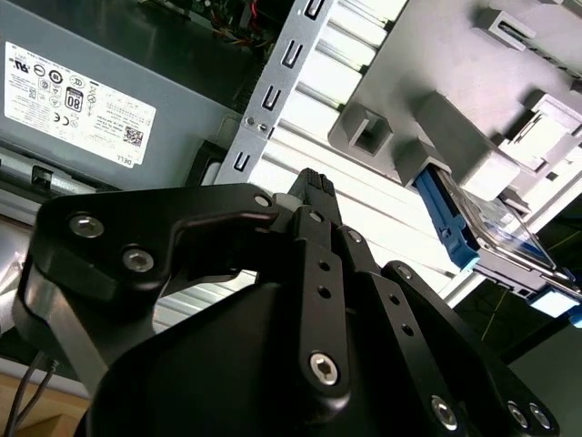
The depth of the point at [316, 141] is 36.6 centimetres.
As for the point at [197, 74] and the grey holder near [427, 119], the farther away is the grey holder near [427, 119].
When the point at [495, 188] and the point at [556, 232] are compared by distance to the camera, the closer is the point at [495, 188].
The point at [535, 276] has a depth from the camera of 24.9 centimetres.
Seen from the camera, the point at [541, 127] lies at a depth of 32.6 centimetres.
